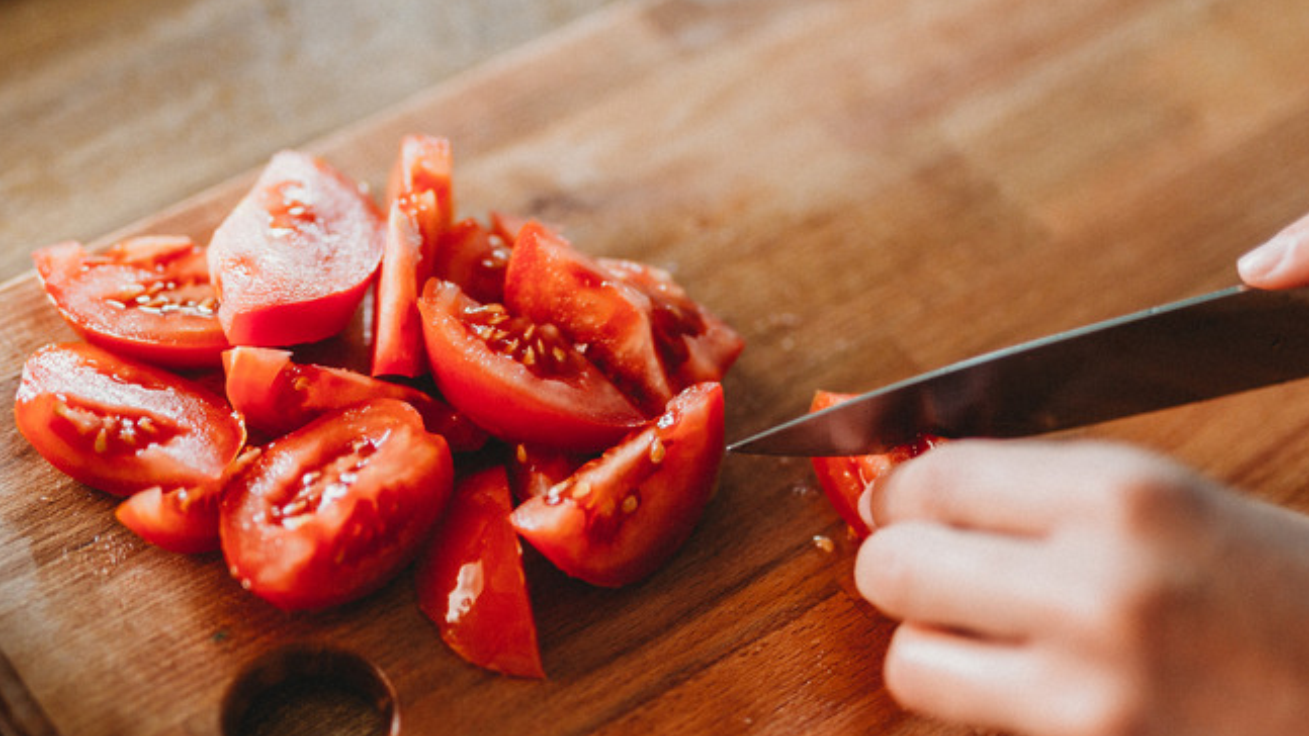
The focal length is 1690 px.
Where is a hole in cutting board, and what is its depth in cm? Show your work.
Position in the image: (308, 718)
Edge pixels: (223, 726), (395, 708)
Size in pixels = √((395 − 223)² + (726 − 708)²) = 173 px
Actual size ≈ 3.9 cm
Depth = focal length × actual size / size in pixels = 1690 × 3.9 / 173 = 38.1 cm
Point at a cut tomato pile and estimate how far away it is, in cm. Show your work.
Position in the image: (409, 433)
Edge pixels: (33, 354), (719, 445)
Size in pixels = √((719 − 33)² + (445 − 354)²) = 692 px
Actual size ≈ 16.0 cm
Depth = focal length × actual size / size in pixels = 1690 × 16.0 / 692 = 39.1 cm
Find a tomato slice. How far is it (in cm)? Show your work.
Position in the image: (324, 393)
Edge pixels: (227, 379), (482, 429)
Size in pixels = √((482 − 227)² + (429 − 379)²) = 260 px
Actual size ≈ 6.0 cm
Depth = focal length × actual size / size in pixels = 1690 × 6.0 / 260 = 39.0 cm
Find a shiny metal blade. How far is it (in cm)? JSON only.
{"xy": [1087, 373], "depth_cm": 39.2}
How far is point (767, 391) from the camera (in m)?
0.436
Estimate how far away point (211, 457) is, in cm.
38.2
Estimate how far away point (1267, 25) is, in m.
0.518
